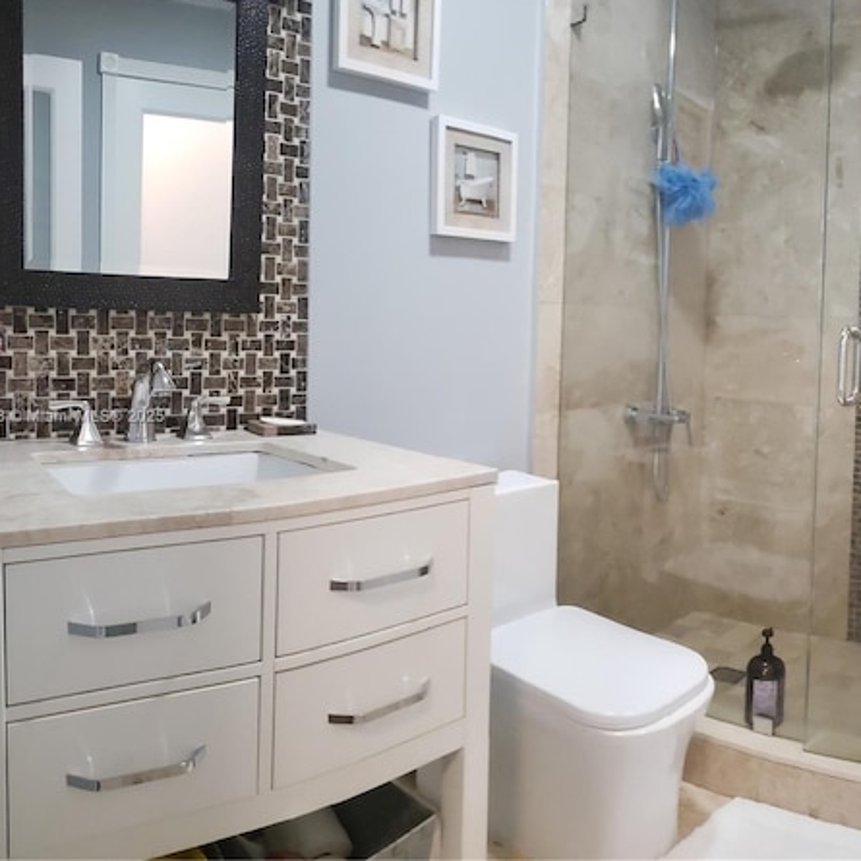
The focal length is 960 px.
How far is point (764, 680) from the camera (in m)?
2.449
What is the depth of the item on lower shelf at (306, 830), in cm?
168.1
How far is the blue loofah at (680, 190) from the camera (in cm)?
297.7
